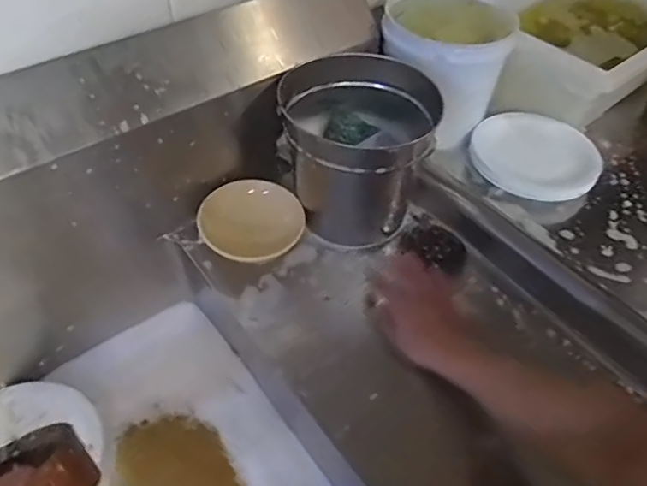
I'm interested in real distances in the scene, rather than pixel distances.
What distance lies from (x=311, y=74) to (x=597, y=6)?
2.096 ft

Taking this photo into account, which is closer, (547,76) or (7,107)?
(7,107)

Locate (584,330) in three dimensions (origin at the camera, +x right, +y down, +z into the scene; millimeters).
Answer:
(327, 110, 658)

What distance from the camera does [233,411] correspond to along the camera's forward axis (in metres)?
0.757

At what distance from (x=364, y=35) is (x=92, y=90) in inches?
15.81

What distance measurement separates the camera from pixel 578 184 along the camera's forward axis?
0.759 metres

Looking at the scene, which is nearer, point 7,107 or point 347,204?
point 7,107

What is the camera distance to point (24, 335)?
0.748 metres

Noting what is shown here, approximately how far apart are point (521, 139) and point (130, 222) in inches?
24.04

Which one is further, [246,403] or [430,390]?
[246,403]

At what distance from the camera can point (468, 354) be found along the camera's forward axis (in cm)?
58.0

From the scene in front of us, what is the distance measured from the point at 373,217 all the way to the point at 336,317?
151 mm

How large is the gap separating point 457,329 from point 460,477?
15.7 centimetres

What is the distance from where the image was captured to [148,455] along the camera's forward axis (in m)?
0.673

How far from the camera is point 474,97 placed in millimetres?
796

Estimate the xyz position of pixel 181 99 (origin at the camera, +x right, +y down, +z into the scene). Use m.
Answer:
(-0.173, -0.175, 0.642)

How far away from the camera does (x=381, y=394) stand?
60.9 centimetres

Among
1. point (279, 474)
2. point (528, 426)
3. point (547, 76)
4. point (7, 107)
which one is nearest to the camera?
point (528, 426)

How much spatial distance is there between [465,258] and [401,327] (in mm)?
168

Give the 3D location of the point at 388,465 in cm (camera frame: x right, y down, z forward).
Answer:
(7.0, 24.0, 57.0)

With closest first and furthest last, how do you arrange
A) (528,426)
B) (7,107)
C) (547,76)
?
(528,426) → (7,107) → (547,76)

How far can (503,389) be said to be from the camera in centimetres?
53.6

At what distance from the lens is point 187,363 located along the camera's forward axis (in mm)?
801
